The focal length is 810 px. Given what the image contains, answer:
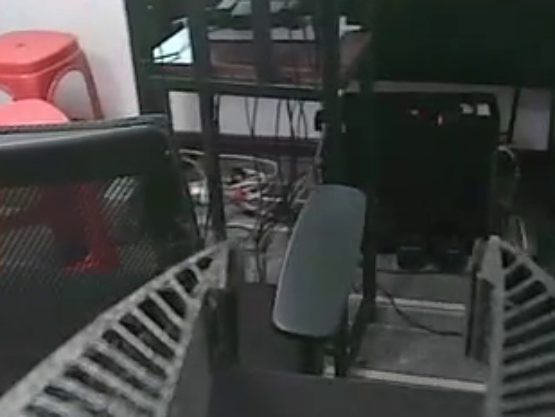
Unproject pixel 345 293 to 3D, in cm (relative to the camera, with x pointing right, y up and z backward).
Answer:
(6.3, -7.8, -75.5)

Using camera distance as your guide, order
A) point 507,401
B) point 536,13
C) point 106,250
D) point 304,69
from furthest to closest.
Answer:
point 536,13, point 304,69, point 106,250, point 507,401

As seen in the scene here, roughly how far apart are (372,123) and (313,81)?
0.339 meters

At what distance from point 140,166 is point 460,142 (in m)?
1.274

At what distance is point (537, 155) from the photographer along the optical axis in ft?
5.994

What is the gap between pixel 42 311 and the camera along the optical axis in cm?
55.8

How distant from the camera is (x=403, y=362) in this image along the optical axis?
1.522 meters

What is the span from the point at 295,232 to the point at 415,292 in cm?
88.9

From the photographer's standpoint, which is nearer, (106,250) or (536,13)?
(106,250)

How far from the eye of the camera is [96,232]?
509mm

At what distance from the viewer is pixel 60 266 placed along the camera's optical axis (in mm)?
531

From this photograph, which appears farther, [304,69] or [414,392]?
[304,69]

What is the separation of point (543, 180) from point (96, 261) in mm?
1506

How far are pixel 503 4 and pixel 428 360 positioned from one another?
706 millimetres

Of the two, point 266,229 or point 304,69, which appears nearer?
point 304,69

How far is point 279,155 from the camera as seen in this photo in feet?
6.136

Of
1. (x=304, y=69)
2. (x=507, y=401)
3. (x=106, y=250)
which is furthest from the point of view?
(x=304, y=69)

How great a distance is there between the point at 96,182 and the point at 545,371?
400 millimetres

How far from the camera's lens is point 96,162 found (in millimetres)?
464

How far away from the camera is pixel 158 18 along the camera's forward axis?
4.249ft

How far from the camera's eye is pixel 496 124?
63.64 inches

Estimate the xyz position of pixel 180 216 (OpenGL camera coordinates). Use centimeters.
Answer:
(-5.9, -0.5, -49.7)

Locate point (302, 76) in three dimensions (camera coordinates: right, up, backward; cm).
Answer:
(3.8, 20.2, -123.2)
